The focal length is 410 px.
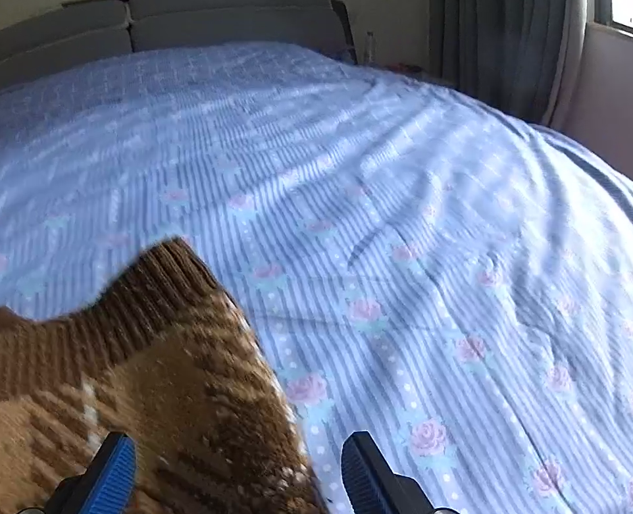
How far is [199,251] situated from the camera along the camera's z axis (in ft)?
0.872

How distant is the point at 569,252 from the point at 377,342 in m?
0.223

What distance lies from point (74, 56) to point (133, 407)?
65.95 inches

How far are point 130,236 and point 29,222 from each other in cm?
12.3

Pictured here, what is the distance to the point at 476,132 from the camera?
0.616m

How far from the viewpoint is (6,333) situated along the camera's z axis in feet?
0.565

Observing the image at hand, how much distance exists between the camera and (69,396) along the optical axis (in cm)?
14.0

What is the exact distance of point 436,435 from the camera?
17.3cm

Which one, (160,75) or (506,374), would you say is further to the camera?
(160,75)

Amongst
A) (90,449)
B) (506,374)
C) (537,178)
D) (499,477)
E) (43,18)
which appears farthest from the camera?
(43,18)

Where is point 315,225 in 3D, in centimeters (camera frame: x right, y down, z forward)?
(0.0, -2.4, 30.6)

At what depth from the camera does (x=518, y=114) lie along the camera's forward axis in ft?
5.140

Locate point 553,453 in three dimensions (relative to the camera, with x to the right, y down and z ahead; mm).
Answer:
(128, 91, 165)

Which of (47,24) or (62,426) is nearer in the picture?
(62,426)

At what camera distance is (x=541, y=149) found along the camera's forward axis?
0.588 meters

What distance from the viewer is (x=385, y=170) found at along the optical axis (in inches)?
16.02

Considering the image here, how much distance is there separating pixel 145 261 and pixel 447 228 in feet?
0.784

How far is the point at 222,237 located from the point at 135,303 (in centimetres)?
11.5

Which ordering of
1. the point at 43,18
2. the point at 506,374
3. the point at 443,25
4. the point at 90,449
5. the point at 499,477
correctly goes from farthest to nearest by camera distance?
1. the point at 443,25
2. the point at 43,18
3. the point at 506,374
4. the point at 499,477
5. the point at 90,449

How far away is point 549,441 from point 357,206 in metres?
0.227

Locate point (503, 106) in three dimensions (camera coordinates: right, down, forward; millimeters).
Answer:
(891, -721, 1669)

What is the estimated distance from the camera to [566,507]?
5.53 inches

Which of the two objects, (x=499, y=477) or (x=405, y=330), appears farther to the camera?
(x=405, y=330)
